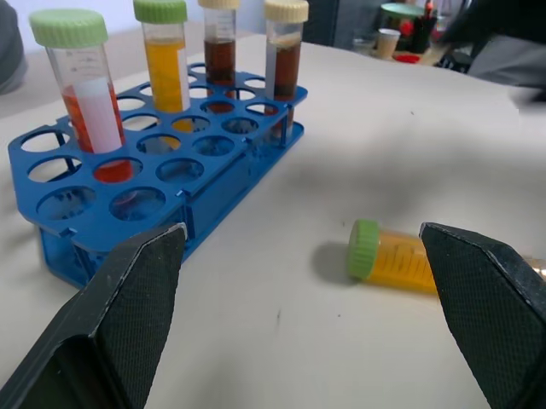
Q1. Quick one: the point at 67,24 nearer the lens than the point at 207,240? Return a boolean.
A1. true

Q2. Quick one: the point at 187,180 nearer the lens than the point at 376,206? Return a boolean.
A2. true

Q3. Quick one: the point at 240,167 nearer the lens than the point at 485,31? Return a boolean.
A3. false

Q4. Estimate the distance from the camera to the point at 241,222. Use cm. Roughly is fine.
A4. ~24 cm

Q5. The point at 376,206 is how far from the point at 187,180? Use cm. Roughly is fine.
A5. ~14 cm

